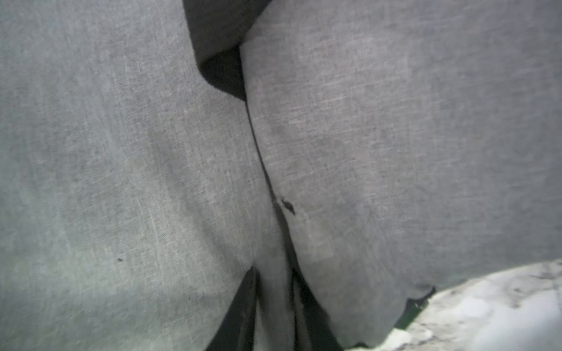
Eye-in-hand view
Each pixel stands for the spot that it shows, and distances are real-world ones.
Question: Determine the distance from point column 408, row 48 to point column 75, row 216.
Answer: As the crow flies, point column 408, row 48 to point column 75, row 216 is 0.160 metres.

Question: In this picture, how far from the camera is point column 185, row 138?
Answer: Looking through the camera, point column 185, row 138 is about 0.088 metres away.

Question: At what distance from the camera does point column 75, row 216 appear?
Answer: The distance from the camera to point column 75, row 216 is 0.088 metres.

Question: What's the range from the camera to point column 184, row 248?
Answer: The camera is separated from point column 184, row 248 by 0.091 metres.

Question: If you stretched a string from point column 467, row 110 straight to point column 47, row 122, how long would it be?
Answer: The actual distance between point column 467, row 110 and point column 47, row 122 is close to 0.181 metres.

Question: Checking: how far is point column 408, row 48 from my camera right now?
Answer: The photo places point column 408, row 48 at a depth of 0.081 metres.

